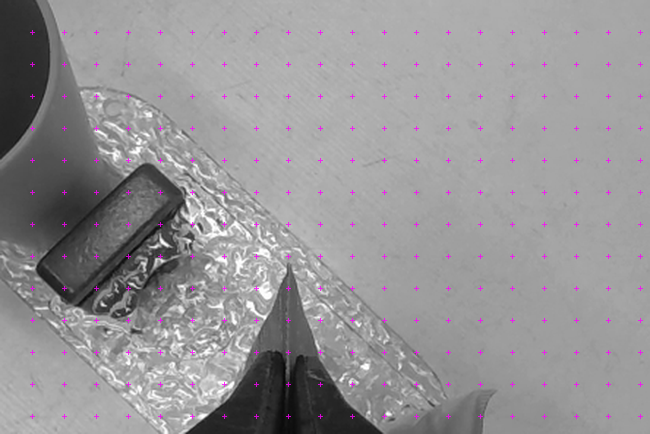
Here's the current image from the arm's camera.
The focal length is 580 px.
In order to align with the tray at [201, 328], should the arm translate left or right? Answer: left
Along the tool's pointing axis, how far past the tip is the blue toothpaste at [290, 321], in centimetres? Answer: 0.7 centimetres
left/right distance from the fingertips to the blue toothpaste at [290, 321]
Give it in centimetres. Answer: 0.1 centimetres to the right
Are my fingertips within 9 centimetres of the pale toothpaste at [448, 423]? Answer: yes
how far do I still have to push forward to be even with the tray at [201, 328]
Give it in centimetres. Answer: 9.0 centimetres
